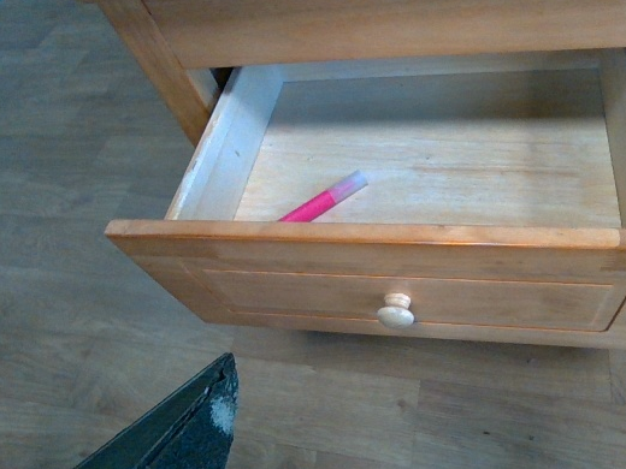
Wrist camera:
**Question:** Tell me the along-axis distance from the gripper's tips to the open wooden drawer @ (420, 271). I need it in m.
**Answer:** 0.174 m

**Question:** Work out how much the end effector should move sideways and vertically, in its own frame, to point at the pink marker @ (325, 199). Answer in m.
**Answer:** left: 0.061 m and down: 0.095 m

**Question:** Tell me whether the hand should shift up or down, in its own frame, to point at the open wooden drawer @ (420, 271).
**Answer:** down

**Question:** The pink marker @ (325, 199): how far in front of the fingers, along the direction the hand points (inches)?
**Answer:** 12.3 in

